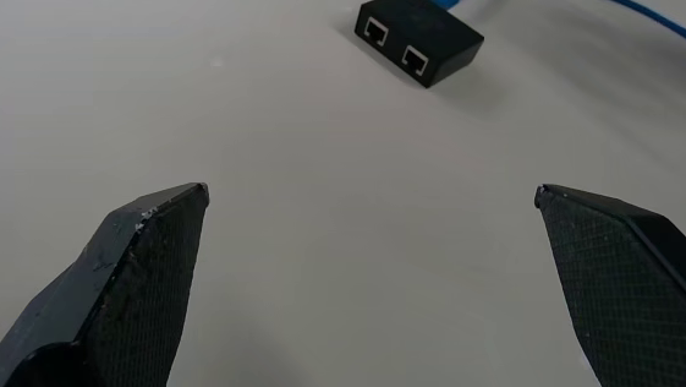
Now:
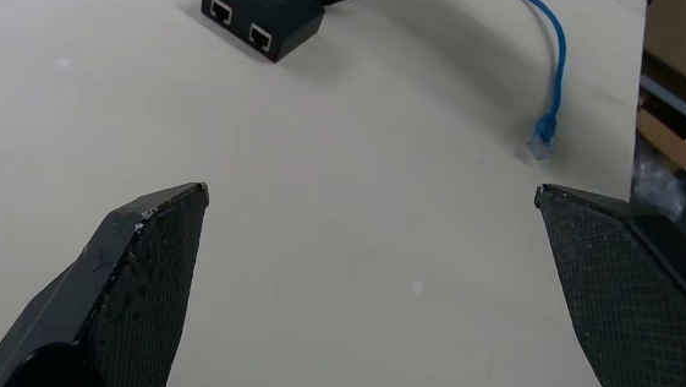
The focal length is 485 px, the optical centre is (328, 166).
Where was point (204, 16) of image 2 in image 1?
[357, 37]
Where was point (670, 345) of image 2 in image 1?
on the gripper
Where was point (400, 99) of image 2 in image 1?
[565, 140]
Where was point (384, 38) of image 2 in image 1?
[546, 74]
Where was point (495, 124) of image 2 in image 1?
[681, 180]
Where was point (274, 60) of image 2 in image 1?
[427, 86]
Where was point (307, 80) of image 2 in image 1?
[461, 109]
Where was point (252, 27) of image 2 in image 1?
[407, 49]
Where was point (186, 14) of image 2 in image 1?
[340, 34]
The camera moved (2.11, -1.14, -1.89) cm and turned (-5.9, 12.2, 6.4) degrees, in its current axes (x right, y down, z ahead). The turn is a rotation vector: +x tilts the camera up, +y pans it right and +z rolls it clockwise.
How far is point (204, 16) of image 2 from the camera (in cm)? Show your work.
Same point in image 1: (357, 37)
Lens distortion: small
Corrected for the turn = (357, 37) rotated by (5.9, -12.2, -6.4) degrees = (234, -17)
Shift in y = -17 - 16 = -33 px
Pixels from centre = -17 - 166 = -183 px
Depth = (focal length · move down - pixels from centre · move ahead) / shift = (485 · (-1.14) - (-183) · (-1.89)) / (-33) = (-552.9 - 345.87) / (-33) = -898.77 / (-33) = 27.2 cm
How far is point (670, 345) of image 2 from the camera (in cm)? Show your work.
Same point in image 1: it moves with the camera, so can't triangulate
Estimated depth ≈ 6.2 cm
